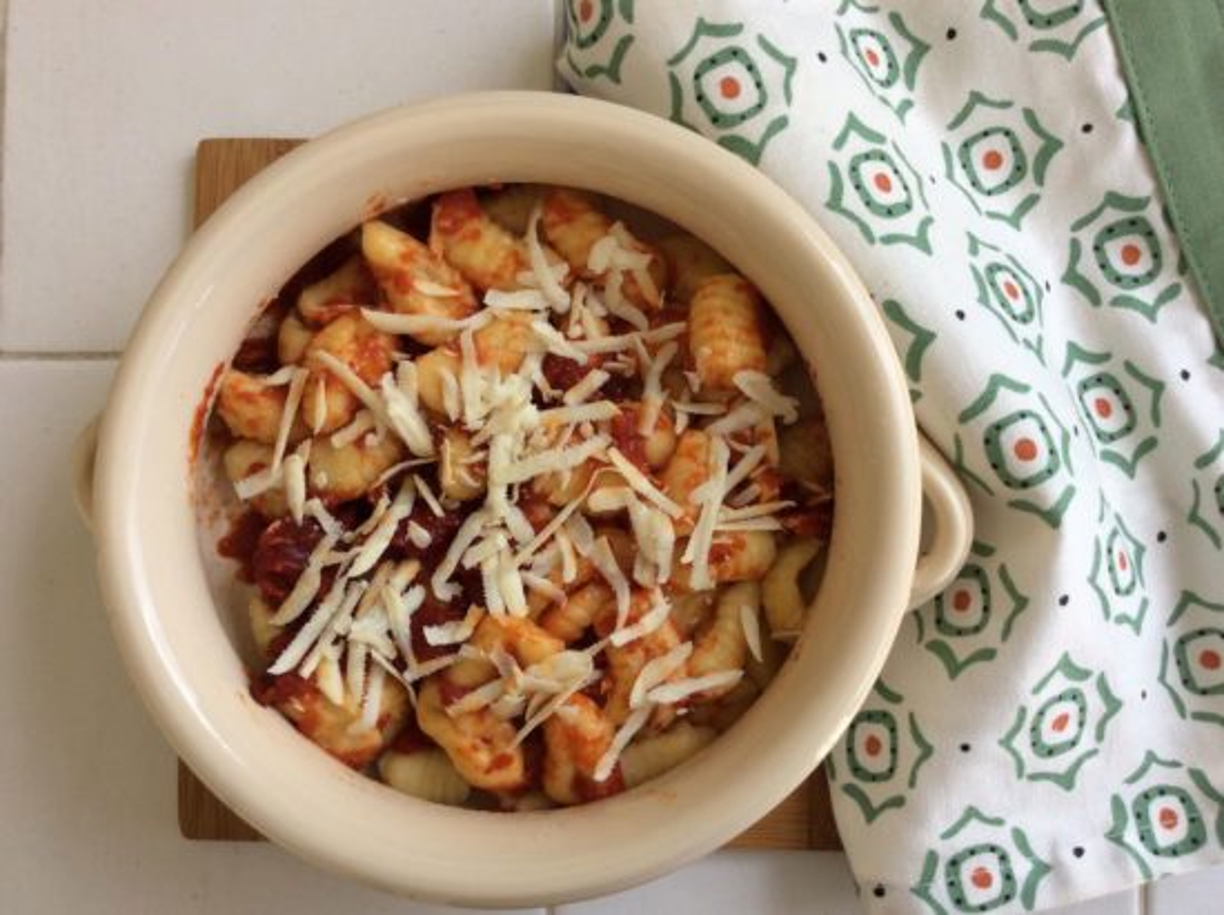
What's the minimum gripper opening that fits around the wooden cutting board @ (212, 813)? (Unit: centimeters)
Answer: Probably around 15.7 centimeters.
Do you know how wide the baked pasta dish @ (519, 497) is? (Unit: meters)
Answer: Approximately 0.139 meters.
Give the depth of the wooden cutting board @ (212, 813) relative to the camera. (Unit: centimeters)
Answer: The depth is 53.8 centimeters.
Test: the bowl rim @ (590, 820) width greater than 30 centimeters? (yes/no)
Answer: No
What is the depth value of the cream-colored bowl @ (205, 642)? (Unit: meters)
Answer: It's 0.484 meters away.
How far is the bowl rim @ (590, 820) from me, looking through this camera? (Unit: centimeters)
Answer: It's roughly 48.1 centimeters from the lens.
